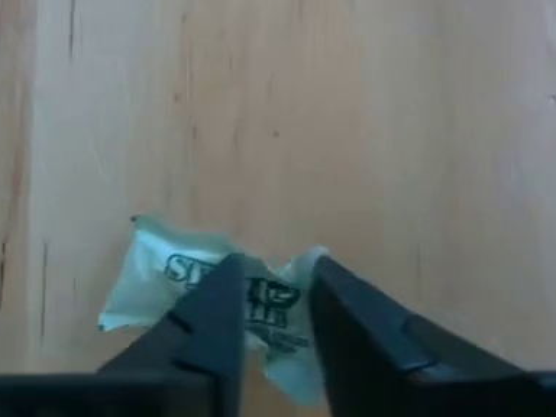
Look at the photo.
I'd like to know which is nearer the camera: point 183,277 or point 51,131.

Point 183,277.

what depth is the crumpled Stevia packet at 161,271 at

4.0 in.

From the camera's point of view, is point 41,338 more than 2 in away?

Yes.

distance the crumpled Stevia packet at 161,271 and point 338,2

3.1 in.

Depth of point 338,2 from the viewer?

4.7 in.

What's the depth of point 437,206 in this frame?

4.3 in.

9 in — is point 138,255 closer than that to the camera?

Yes.

distance from point 51,131 to point 41,338?

2.1 in.

